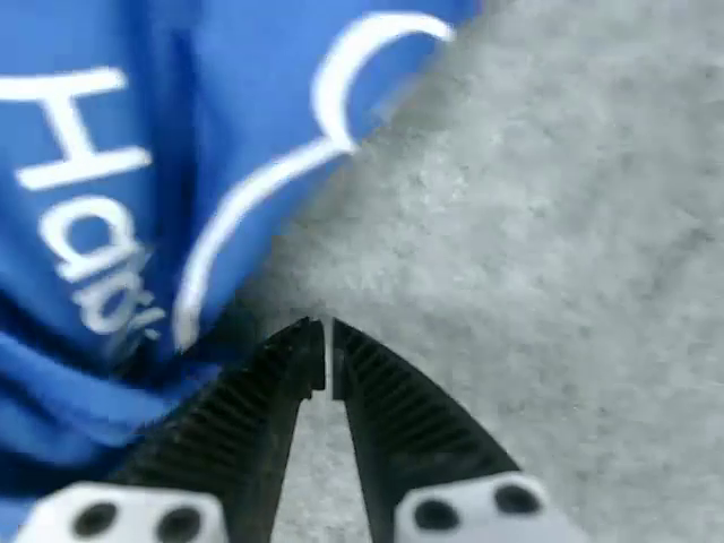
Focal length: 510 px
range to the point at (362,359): 118 mm
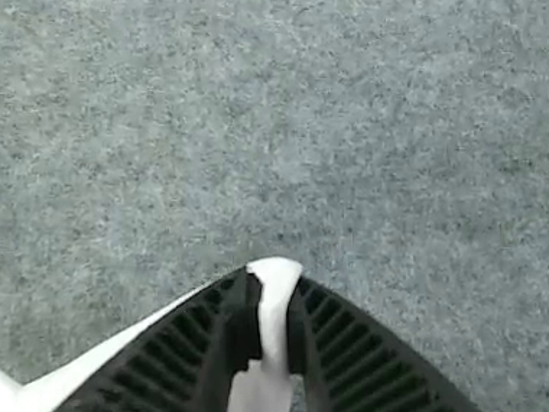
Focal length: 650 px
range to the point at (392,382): 102 mm
